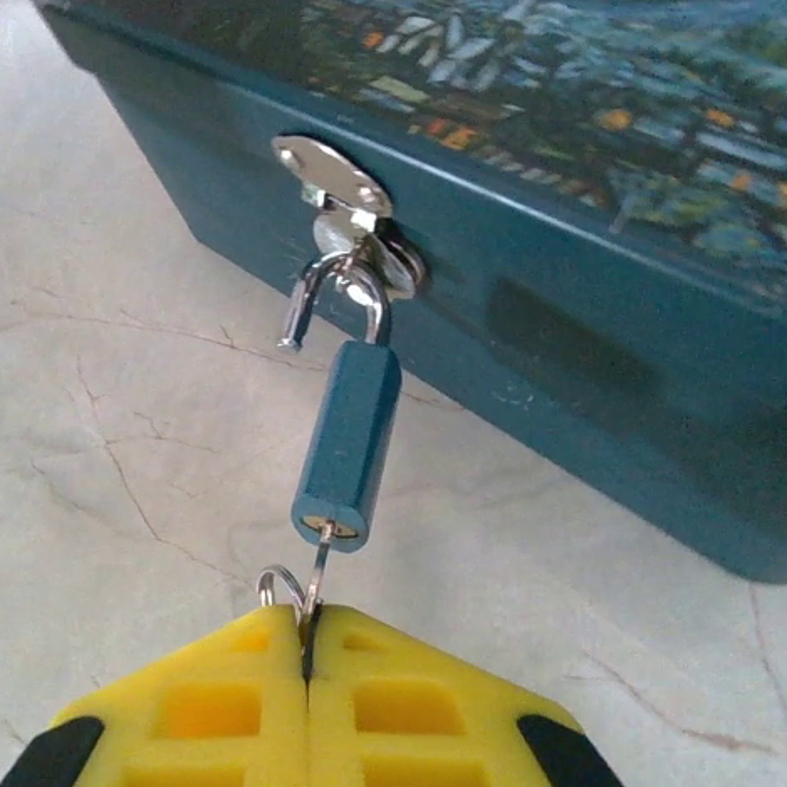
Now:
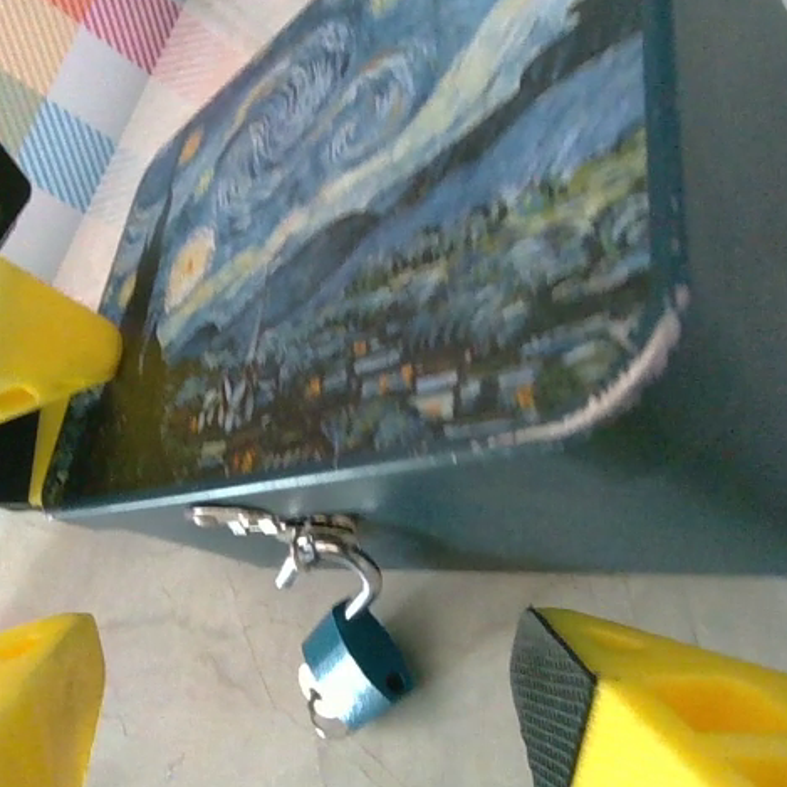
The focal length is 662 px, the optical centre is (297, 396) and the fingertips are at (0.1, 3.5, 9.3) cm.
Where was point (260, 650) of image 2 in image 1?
[135, 469]
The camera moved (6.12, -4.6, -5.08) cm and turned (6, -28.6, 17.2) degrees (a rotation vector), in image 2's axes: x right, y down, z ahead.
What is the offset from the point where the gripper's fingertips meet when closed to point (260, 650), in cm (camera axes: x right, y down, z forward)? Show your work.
In image 1: (135, 469)
Lens distortion: small
Corrected for the turn = (135, 469) rotated by (-6, 28.6, -17.2) degrees = (509, 537)
Shift in x = 509 - 260 = 249 px
Pixels from centre = 509 - 297 = 212 px
Depth = (focal length * move right - pixels from centre * move ahead) / shift = (662 * 6.12 - 212 * (-5.08)) / 249 = (4051.44 - (-1076.96)) / 249 = 5128.4 / 249 = 20.6 cm
Right of the camera = (x - centre x) * depth / focal length = (260 - 297) * 20.6 / 662 = -1.2 cm
Down from the camera = (y - centre y) * depth / focal length = (650 - 396) * 20.6 / 662 = 7.9 cm
From the fingertips = (right, down, depth) - fingertips = (-1.2, 7.9, 20.6) - (0.1, 3.5, 9.3) = (-1.3, 4.4, 11.3) cm
Is that point where the fingertips would close? no
